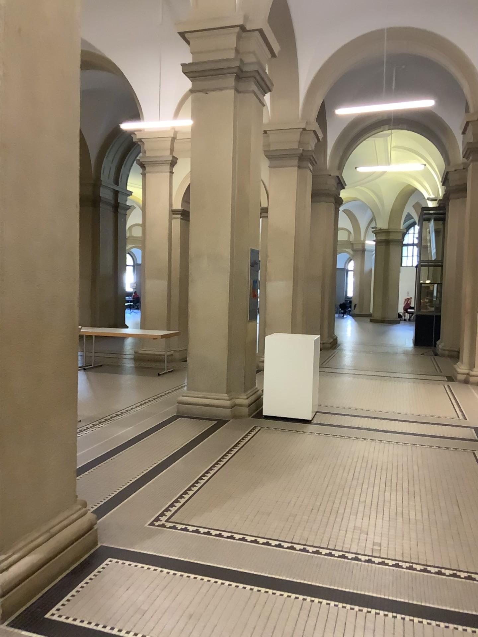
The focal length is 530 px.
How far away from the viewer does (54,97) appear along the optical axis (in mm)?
2773

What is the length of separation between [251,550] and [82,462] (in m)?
1.88

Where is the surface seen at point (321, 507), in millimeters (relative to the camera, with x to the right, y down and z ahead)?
(594, 1401, 3777)

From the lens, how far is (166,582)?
2.80 metres

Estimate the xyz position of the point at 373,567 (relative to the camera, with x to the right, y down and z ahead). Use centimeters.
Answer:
(77, 145, 299)

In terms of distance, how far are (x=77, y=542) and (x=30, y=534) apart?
0.39m

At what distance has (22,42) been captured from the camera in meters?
2.55

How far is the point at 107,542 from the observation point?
320 cm

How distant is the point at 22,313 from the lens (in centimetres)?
261

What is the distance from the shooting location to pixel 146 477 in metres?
4.20

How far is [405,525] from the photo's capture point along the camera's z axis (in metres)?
3.54

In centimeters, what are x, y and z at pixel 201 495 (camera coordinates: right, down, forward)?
(-27, 136, 393)

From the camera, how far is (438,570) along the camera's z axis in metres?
2.98

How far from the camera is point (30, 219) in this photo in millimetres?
2627

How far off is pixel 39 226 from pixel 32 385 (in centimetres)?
82
